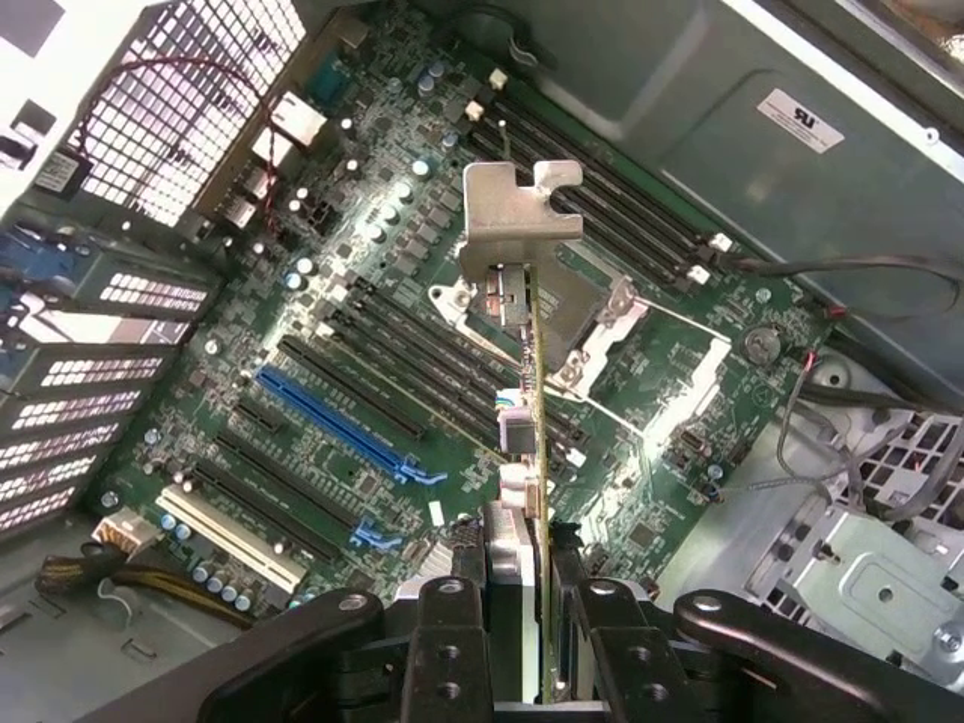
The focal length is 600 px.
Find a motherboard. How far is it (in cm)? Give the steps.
Pixel: (306, 458)
Edges: (222, 244), (688, 533)
Apparent span = √((688 - 222)² + (533 - 244)²) = 548 px
Real span ≈ 29.6 cm
Distance = focal length · real span / apparent span = 600 · 29.6 / 548 = 32.4 cm
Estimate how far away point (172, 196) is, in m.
0.263
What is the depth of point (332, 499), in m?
0.321
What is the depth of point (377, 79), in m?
0.314
